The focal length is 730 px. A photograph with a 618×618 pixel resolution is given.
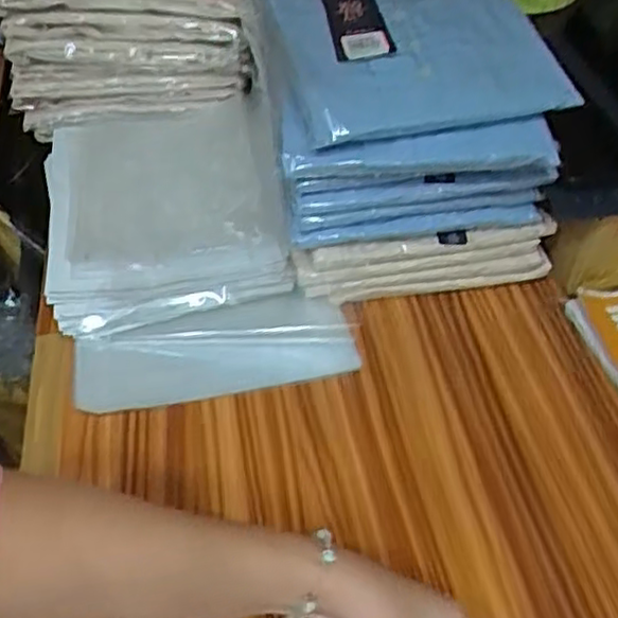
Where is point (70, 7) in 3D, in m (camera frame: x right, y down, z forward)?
(-0.241, -0.304, 0.720)

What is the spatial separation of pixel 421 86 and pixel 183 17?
0.30m

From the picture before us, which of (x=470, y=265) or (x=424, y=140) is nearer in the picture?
(x=424, y=140)

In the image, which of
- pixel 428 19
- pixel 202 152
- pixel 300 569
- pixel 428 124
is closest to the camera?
pixel 300 569

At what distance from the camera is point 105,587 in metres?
0.35

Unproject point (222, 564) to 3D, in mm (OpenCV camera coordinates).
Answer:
(-44, 128, 371)

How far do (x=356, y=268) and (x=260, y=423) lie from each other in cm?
15.9

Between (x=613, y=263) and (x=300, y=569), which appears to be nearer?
(x=300, y=569)

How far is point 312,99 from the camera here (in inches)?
22.19

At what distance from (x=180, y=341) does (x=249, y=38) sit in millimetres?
345

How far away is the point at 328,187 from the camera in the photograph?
1.907 feet

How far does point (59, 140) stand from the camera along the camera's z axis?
783mm

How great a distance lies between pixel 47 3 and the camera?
71.4cm

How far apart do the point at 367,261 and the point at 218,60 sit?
12.21 inches

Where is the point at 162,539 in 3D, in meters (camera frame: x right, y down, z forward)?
(-0.072, 0.114, 0.364)

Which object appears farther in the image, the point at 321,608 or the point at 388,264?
the point at 388,264

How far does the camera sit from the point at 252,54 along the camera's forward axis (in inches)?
30.69

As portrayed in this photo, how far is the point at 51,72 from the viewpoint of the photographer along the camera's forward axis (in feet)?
2.48

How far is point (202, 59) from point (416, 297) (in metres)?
0.35

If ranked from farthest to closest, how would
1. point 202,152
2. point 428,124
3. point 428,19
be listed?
point 202,152
point 428,19
point 428,124

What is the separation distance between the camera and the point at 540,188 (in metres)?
0.62

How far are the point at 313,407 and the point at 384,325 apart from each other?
0.326 feet

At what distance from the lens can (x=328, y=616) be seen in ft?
1.28
